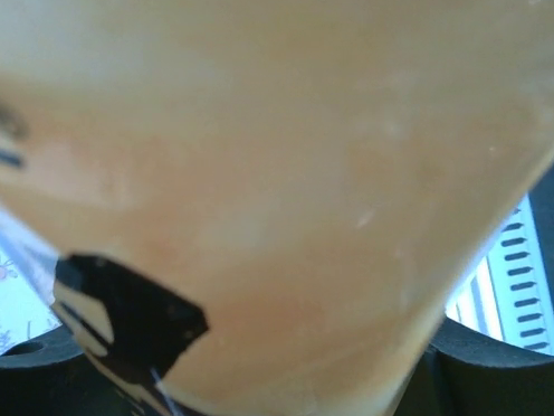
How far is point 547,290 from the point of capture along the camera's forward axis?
1.066 ft

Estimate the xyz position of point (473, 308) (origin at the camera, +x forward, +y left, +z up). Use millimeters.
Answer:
(321, -143, -73)

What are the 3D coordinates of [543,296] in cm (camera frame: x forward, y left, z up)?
(32.4, -19.6, -6.5)

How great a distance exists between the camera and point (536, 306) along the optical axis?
1.061ft

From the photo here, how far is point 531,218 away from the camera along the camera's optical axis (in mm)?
328

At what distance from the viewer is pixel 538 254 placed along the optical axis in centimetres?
32.6

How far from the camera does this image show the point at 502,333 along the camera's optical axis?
0.321 m

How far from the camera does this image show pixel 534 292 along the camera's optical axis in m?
0.324

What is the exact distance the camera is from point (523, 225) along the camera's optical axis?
32.7cm

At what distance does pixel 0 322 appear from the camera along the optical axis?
302mm

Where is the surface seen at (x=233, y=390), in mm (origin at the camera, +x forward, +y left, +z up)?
(52, 5, -22)

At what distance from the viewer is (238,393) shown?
5.2cm
